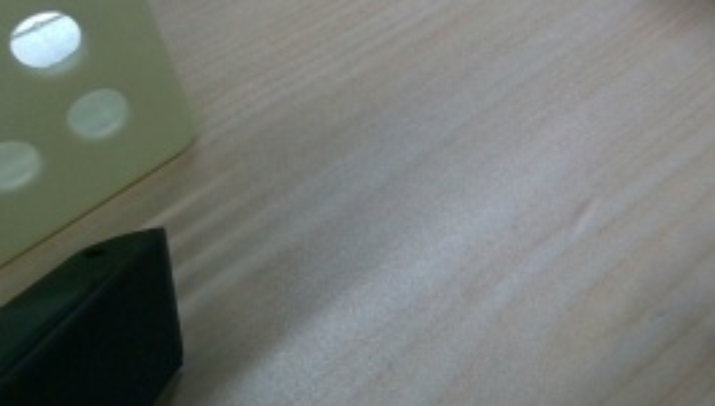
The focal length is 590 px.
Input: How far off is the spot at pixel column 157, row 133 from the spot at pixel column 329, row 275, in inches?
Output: 1.6 in
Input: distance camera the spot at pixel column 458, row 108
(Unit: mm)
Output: 120 mm
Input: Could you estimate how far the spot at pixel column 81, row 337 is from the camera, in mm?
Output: 66 mm
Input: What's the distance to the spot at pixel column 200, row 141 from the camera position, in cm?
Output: 12.0 cm
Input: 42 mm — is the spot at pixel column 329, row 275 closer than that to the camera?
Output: no
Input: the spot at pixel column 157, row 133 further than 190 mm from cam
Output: no
